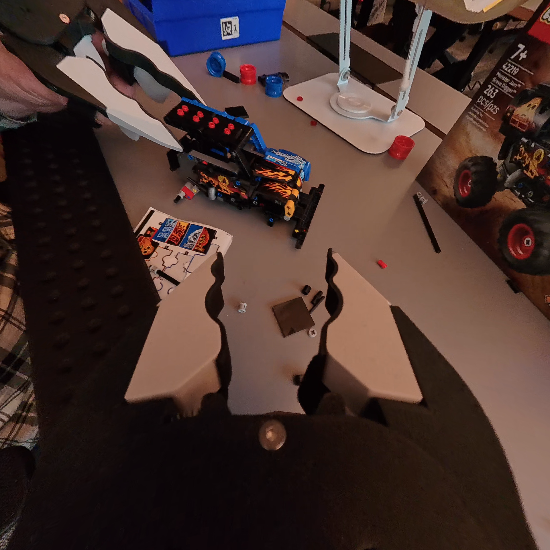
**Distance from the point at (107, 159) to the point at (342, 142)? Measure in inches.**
13.5 inches

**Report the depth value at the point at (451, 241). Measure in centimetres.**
28.6 centimetres

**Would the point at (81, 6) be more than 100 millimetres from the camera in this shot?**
Yes

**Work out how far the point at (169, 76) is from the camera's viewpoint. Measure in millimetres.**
224 millimetres

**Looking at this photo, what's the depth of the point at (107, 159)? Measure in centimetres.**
31.1 centimetres

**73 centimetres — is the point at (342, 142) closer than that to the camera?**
Yes

